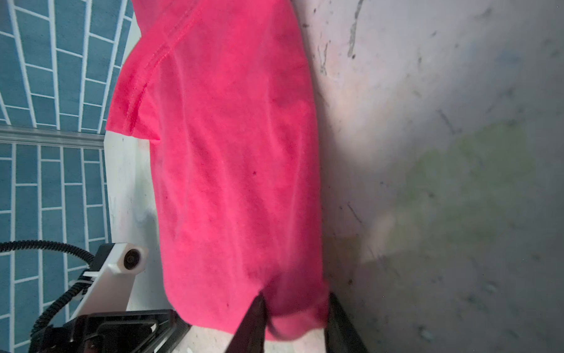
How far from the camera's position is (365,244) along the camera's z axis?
0.265 feet

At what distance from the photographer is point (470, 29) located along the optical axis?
0.06 m

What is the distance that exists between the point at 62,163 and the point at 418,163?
86.2 cm

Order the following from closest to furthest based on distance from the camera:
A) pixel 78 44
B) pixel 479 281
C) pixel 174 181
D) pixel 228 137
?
pixel 479 281 → pixel 228 137 → pixel 174 181 → pixel 78 44

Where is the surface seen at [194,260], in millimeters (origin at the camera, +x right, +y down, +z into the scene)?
(-57, 51, 138)

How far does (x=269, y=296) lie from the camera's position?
94 mm

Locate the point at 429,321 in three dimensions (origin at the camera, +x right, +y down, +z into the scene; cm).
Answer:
(4.9, 4.5, 6.5)

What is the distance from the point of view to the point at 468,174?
59mm

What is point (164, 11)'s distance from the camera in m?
0.16

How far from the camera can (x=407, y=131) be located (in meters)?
0.07

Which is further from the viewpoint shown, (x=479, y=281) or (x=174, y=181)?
(x=174, y=181)

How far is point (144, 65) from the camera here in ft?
0.58

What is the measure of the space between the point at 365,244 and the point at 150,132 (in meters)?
0.20

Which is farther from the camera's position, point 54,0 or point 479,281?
point 54,0

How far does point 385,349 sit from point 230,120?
0.12m

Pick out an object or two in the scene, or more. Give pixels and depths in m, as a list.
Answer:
- shirt [240,167]: 0.111 m

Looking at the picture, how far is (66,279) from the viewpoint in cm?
54.8

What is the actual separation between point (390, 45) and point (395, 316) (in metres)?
0.09
